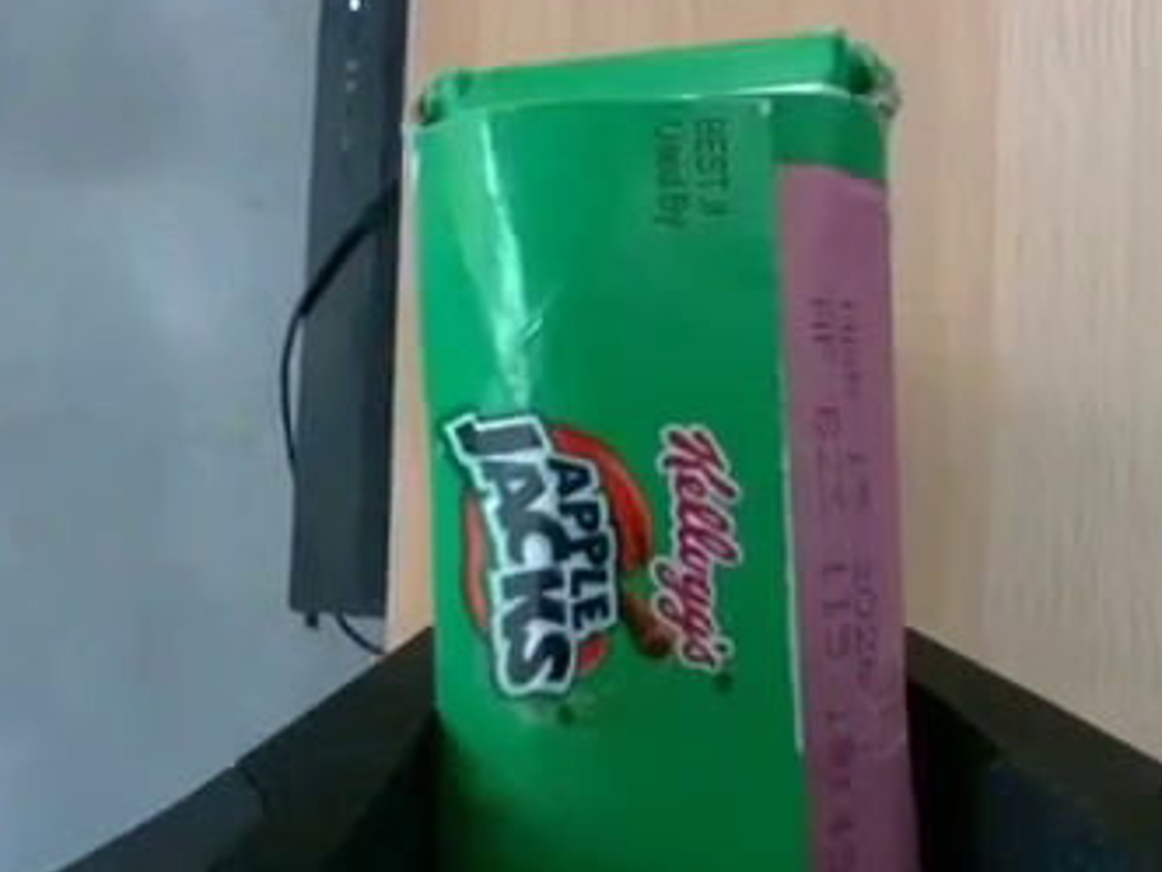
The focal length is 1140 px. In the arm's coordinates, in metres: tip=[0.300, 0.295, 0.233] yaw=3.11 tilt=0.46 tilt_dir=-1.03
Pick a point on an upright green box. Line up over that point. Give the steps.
Upright green box: at (656, 527)
Going straight down, the gripper lands at: (683, 680)
Error right in the image: about 0.005 m, ignoring height (the point only appears left of the landing spot because of the viewpoint)
Error up in the image: about 0.015 m
Image right, in the arm's axes = (cos(yaw), sin(yaw)) = (cos(3.11), sin(3.11)) = (-1.000, 0.032)
Image up, in the arm's axes = (-sin(yaw), cos(yaw)) = (-0.032, -1.000)
Move = error right * image right + error up * image up = 0.005 * (-1.000, 0.032) + 0.015 * (-0.032, -1.000) = (-0.005, -0.015) m
Goal = tip + move = (0.300, 0.295) + (-0.005, -0.015) = (0.295, 0.280) m
Distance to move = sqrt((-0.005)^2 + (-0.015)^2) = 0.016 m
Lined up before the move (within 0.02 m)? 0.016 < 0.02, so yes
